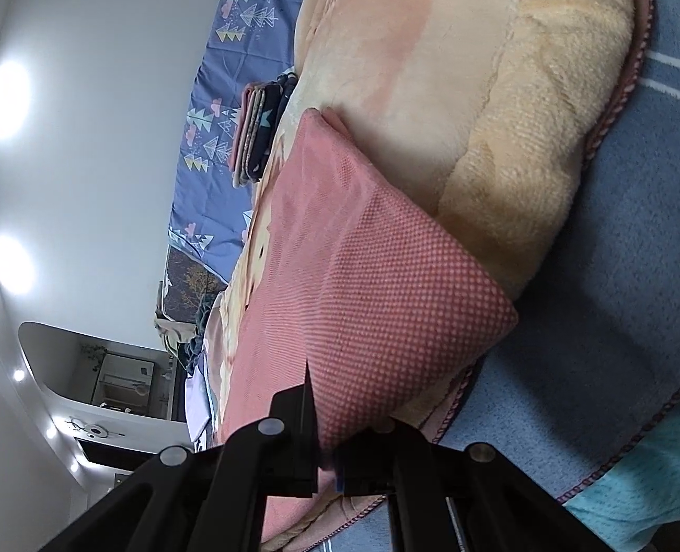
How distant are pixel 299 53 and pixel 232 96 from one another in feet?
1.90

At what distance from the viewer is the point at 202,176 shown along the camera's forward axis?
50.49 inches

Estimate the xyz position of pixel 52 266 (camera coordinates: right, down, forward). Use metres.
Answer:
(-1.844, -0.074, 1.452)

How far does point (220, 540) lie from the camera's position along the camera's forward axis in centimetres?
4.0

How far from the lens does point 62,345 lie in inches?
104.57

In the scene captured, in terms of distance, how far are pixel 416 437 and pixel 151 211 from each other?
1.77 m

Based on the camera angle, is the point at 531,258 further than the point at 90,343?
No

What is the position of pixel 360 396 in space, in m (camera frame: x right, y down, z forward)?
(0.006, 0.031, 0.080)

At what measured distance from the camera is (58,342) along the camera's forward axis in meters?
2.56

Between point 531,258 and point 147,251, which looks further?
point 147,251

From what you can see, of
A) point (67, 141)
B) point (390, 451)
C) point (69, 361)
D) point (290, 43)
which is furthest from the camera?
point (69, 361)

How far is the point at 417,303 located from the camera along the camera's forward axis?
0.276ft

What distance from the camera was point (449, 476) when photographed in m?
0.07

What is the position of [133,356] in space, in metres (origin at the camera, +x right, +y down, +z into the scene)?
(-2.686, 1.050, 3.481)

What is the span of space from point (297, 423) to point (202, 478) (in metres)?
0.03

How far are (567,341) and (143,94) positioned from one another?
1700mm

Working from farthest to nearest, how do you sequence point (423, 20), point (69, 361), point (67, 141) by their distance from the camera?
point (69, 361) > point (67, 141) > point (423, 20)

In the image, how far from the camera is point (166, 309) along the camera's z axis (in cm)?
164.7

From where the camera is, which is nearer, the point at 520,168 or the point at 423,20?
the point at 520,168

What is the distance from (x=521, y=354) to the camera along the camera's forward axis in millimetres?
95

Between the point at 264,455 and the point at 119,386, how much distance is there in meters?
4.43

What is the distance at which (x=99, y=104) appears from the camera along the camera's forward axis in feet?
3.58

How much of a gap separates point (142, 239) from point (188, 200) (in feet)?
1.53
